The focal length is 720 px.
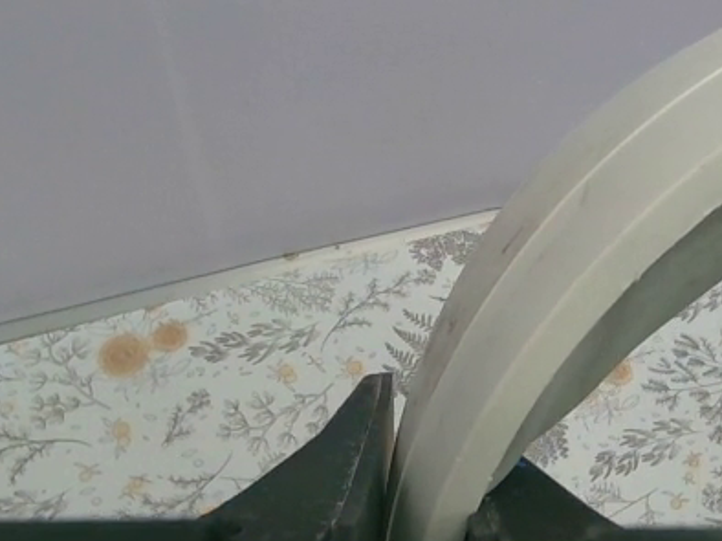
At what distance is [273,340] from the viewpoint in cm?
63.1

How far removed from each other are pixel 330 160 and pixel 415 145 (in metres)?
0.074

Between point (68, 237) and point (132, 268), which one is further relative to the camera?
point (132, 268)

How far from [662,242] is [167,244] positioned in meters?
0.589

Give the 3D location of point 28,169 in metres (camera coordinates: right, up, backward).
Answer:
(-0.228, 0.069, -0.518)

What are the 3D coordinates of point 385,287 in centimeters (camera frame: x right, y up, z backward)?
(2.4, -1.5, -66.1)

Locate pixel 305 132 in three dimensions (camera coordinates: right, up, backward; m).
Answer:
(-0.042, 0.106, -0.569)

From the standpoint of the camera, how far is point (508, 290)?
87 millimetres

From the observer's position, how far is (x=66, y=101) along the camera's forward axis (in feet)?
1.575

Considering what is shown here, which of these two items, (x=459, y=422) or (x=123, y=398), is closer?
(x=459, y=422)

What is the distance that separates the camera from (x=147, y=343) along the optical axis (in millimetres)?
627

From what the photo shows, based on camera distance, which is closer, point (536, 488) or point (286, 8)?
point (536, 488)

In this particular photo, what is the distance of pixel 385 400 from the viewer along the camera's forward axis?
0.423ft

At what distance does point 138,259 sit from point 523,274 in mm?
589

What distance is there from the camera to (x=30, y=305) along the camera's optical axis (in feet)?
2.108

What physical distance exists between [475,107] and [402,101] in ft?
0.228

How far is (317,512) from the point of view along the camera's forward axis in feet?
0.263

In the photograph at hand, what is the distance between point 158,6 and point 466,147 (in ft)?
0.957

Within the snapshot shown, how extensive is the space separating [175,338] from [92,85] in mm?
234

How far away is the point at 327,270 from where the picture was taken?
668 millimetres

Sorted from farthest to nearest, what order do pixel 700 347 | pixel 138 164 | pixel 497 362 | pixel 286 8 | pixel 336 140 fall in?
1. pixel 700 347
2. pixel 336 140
3. pixel 138 164
4. pixel 286 8
5. pixel 497 362

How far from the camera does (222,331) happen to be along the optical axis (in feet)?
2.082

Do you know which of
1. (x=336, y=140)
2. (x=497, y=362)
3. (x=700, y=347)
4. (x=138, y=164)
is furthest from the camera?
(x=700, y=347)
